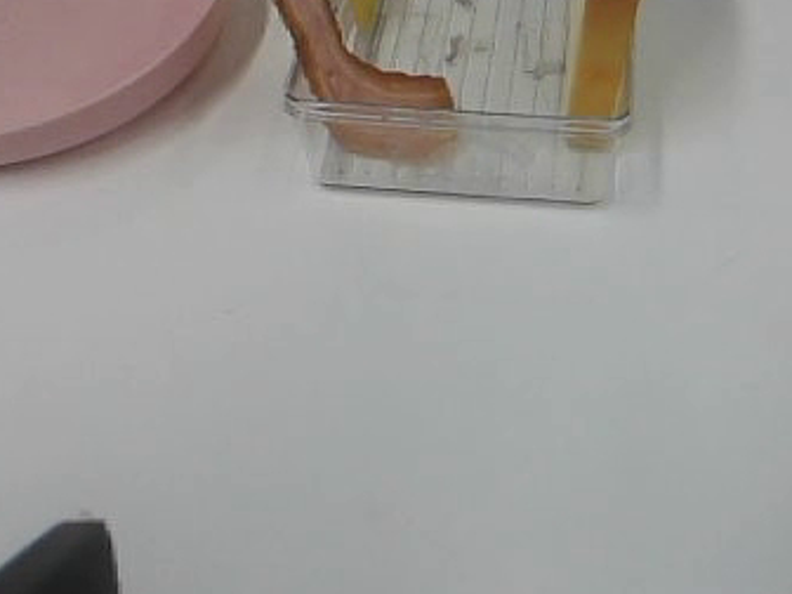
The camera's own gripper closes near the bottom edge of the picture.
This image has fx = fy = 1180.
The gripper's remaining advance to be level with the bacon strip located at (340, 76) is 358 millimetres.
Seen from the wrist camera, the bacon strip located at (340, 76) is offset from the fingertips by 39 millimetres to the left.
